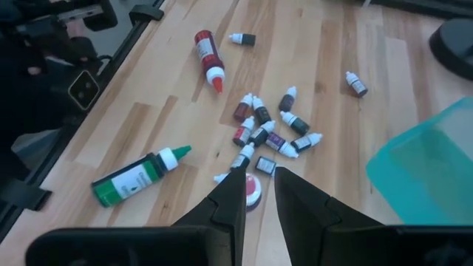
Find the true width of the small red-capped food coloring bottle @ (209, 55). (Unit: centimeters)
Answer:
3.2 cm
